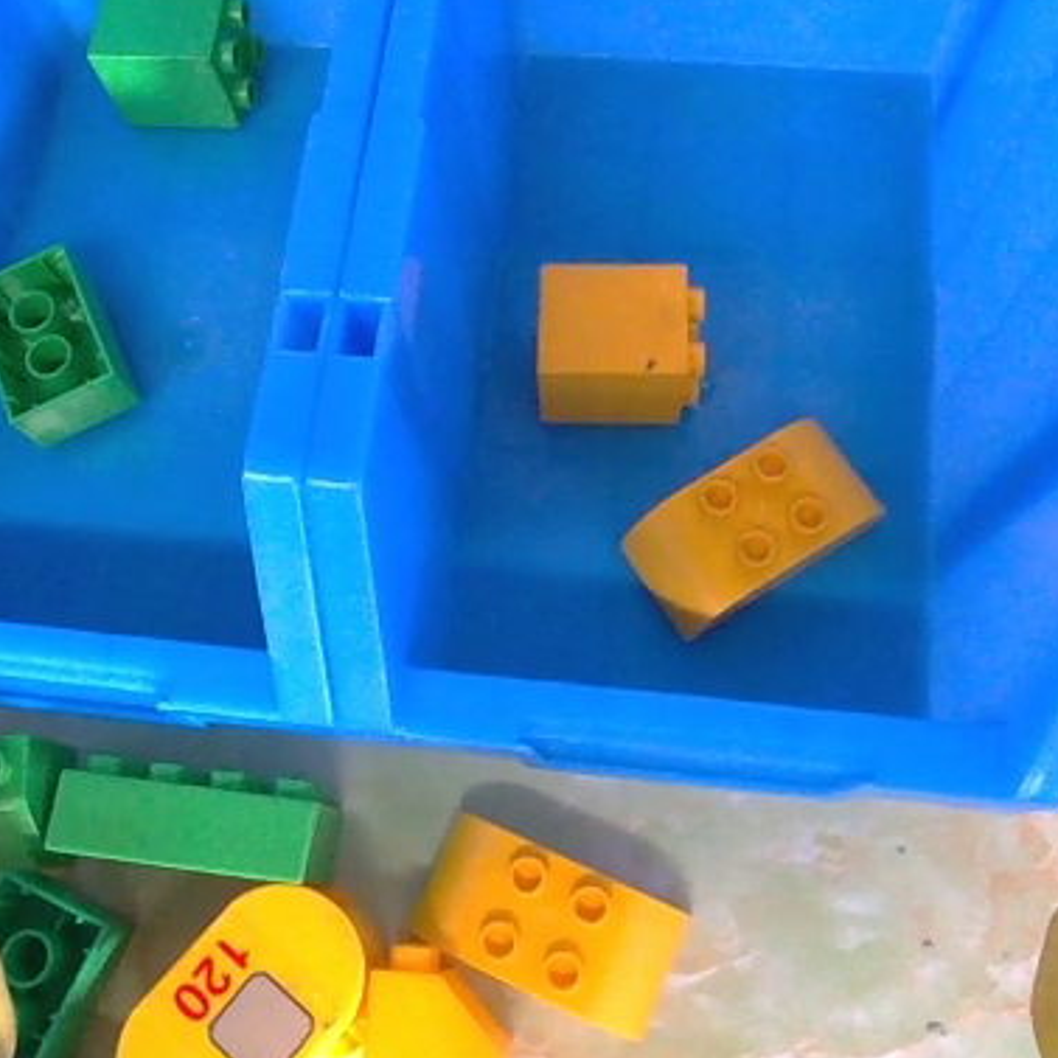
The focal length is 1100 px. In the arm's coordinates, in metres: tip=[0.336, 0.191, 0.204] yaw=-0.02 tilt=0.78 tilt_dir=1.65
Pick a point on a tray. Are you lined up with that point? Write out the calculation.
Tray: at (717, 733)
Spot straight below the gripper: (588, 946)
Error right in the image ≈ 0.030 m
Error up in the image ≈ 0.043 m
Image right, in the arm's axes = (cos(yaw), sin(yaw)) = (cos(-0.02), sin(-0.02)) = (1.000, -0.020)
Image up, in the arm's axes = (-sin(yaw), cos(yaw)) = (0.020, 1.000)
Move = error right * image right + error up * image up = 0.030 * (1.000, -0.020) + 0.043 * (0.020, 1.000) = (0.031, 0.042) m
Target = tip + move = (0.336, 0.191) + (0.031, 0.042) = (0.367, 0.233) m
Distance to move = sqrt(0.031^2 + 0.042^2) = 0.052 m
Lined up (within 0.02 m)? 0.052 >= 0.02, so no
